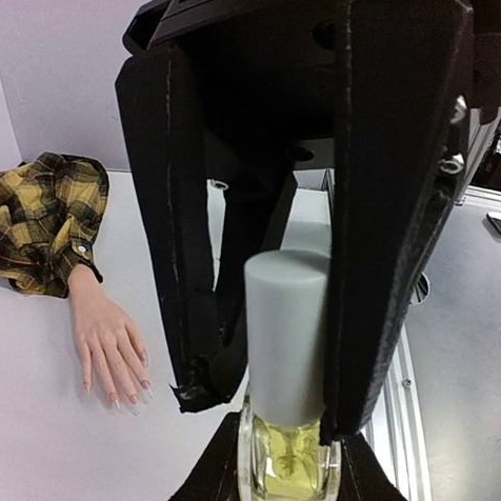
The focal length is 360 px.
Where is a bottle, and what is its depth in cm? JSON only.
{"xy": [284, 464], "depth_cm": 6.5}
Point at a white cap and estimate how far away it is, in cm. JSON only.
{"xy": [286, 280], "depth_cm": 5.5}
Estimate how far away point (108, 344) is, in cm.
39.5
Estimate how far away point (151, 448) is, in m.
0.35
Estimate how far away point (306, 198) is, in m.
0.72
